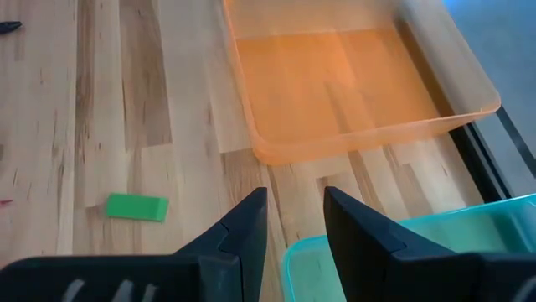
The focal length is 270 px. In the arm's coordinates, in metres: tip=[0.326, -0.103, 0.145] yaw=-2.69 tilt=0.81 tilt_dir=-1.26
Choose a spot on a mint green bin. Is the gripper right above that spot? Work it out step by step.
Mint green bin: at (461, 232)
Spot straight below the gripper: (260, 242)
Offset right in the image ≈ 0.212 m
Offset up in the image ≈ 0.014 m
Image right, in the arm's axes = (cos(yaw), sin(yaw)) = (cos(-2.69), sin(-2.69)) = (-0.900, -0.436)
Image up, in the arm's axes = (-sin(yaw), cos(yaw)) = (0.436, -0.900)
Move = offset right × image right + offset up × image up = 0.212 × (-0.900, -0.436) + 0.014 × (0.436, -0.900) = (-0.185, -0.105) m
Target = tip + move = (0.326, -0.103) + (-0.185, -0.105) = (0.141, -0.208) m
Distance to move = √((-0.185)² + (-0.105)²) = 0.213 m
Lined up (within 0.02 m)? 0.213 ≥ 0.02, so no
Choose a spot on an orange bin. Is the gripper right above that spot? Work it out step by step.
Orange bin: at (352, 84)
Spot straight below the gripper: (260, 242)
Offset right in the image ≈ 0.110 m
Offset up in the image ≈ 0.190 m
Image right, in the arm's axes = (cos(yaw), sin(yaw)) = (cos(-2.69), sin(-2.69)) = (-0.900, -0.436)
Image up, in the arm's axes = (-sin(yaw), cos(yaw)) = (0.436, -0.900)
Move = offset right × image right + offset up × image up = 0.110 × (-0.900, -0.436) + 0.190 × (0.436, -0.900) = (-0.016, -0.219) m
Target = tip + move = (0.326, -0.103) + (-0.016, -0.219) = (0.310, -0.322) m
Distance to move = √((-0.016)² + (-0.219)²) = 0.220 m
Lined up (within 0.02 m)? 0.220 ≥ 0.02, so no
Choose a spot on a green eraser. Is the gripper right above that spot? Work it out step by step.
Green eraser: at (136, 206)
Spot straight below the gripper: (260, 242)
Offset right in the image ≈ -0.111 m
Offset up in the image ≈ 0.026 m
Image right, in the arm's axes = (cos(yaw), sin(yaw)) = (cos(-2.69), sin(-2.69)) = (-0.900, -0.436)
Image up, in the arm's axes = (-sin(yaw), cos(yaw)) = (0.436, -0.900)
Move = offset right × image right + offset up × image up = -0.111 × (-0.900, -0.436) + 0.026 × (0.436, -0.900) = (0.111, 0.025) m
Target = tip + move = (0.326, -0.103) + (0.111, 0.025) = (0.437, -0.078) m
Distance to move = √(0.111² + 0.025²) = 0.114 m
Lined up (within 0.02 m)? 0.114 ≥ 0.02, so no
